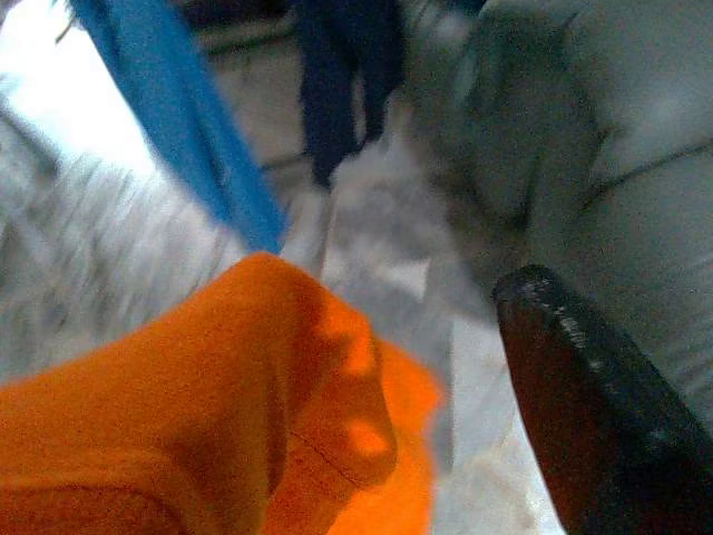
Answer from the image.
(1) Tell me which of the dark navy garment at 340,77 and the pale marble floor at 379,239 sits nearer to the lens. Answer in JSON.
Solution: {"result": "dark navy garment"}
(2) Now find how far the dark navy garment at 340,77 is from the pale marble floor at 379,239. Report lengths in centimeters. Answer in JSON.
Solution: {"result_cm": 47.0}
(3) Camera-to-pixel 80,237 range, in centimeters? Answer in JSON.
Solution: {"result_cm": 122.2}
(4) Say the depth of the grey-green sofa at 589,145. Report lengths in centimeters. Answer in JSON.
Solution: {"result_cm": 62.9}
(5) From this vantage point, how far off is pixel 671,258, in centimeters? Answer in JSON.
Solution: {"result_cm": 54.5}
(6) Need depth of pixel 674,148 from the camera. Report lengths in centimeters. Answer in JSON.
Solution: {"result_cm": 57.9}
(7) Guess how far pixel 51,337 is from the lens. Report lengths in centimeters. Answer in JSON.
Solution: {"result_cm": 103.5}
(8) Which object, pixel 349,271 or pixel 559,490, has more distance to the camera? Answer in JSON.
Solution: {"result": "pixel 349,271"}
